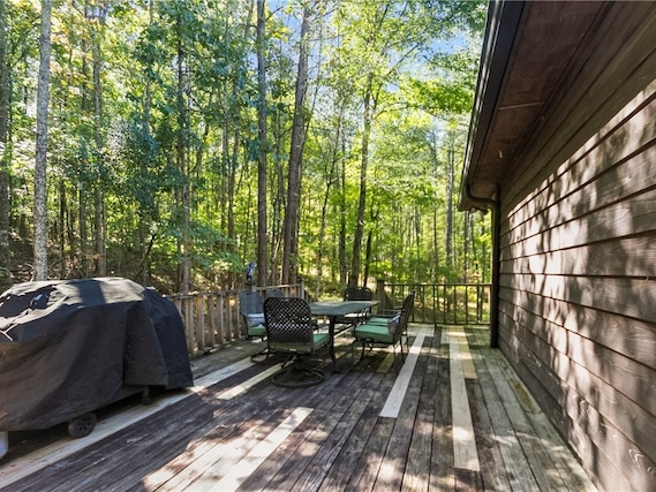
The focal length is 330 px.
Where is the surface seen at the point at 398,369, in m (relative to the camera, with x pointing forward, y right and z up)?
(3.93, 0.84, -1.46)

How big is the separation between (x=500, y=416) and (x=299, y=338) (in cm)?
187

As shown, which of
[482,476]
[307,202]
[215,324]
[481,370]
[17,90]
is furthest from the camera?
[307,202]

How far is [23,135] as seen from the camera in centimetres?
753

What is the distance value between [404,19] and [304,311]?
853 centimetres

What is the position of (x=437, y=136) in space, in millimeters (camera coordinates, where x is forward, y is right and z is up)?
(16012, 5345, 5327)

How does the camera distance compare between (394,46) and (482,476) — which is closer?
(482,476)

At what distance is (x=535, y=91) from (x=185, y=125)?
5.76 meters

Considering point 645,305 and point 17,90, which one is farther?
point 17,90

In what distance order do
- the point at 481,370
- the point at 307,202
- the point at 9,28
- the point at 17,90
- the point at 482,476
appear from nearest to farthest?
the point at 482,476, the point at 481,370, the point at 9,28, the point at 17,90, the point at 307,202

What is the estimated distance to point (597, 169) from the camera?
1846 millimetres

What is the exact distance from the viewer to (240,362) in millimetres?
4129

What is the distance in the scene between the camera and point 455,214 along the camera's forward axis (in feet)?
64.1

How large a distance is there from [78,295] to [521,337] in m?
4.07

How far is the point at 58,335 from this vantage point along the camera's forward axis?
7.28 ft

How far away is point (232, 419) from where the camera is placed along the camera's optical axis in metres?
2.58

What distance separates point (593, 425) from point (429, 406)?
1232mm

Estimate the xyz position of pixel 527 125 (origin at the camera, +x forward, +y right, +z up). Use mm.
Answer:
(3033, 1861, 1128)

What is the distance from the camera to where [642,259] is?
1.41 m

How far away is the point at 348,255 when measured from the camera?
569 inches

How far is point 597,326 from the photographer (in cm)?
181

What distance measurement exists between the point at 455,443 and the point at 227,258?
24.0 ft

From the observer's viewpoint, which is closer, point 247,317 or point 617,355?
point 617,355
